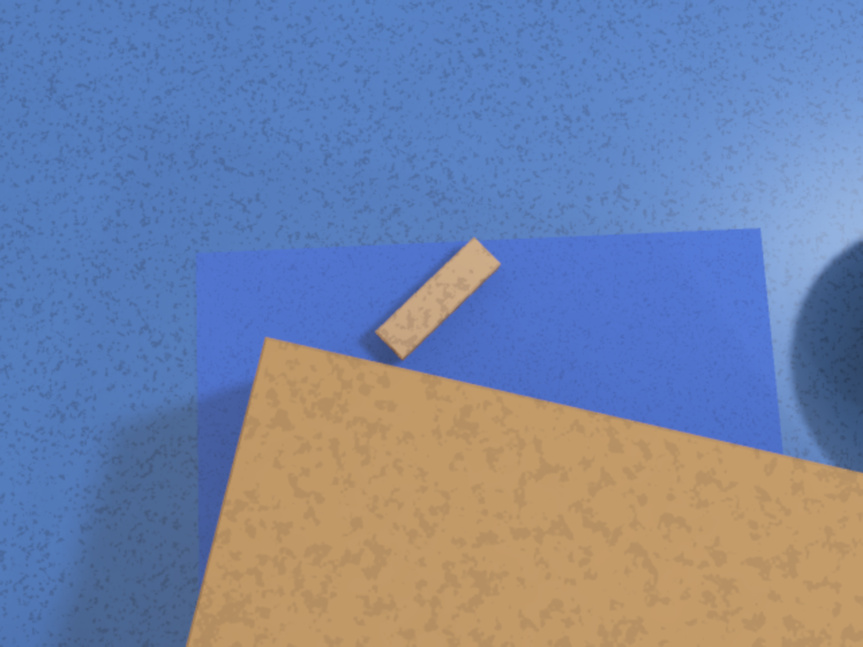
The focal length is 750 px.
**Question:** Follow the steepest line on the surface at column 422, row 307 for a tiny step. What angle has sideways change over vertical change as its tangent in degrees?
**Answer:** 90

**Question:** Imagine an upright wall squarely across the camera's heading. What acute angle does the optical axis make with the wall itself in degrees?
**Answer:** 7

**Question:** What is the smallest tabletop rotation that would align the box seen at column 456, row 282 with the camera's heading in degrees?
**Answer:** 45

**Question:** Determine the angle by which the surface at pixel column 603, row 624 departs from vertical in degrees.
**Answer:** 90

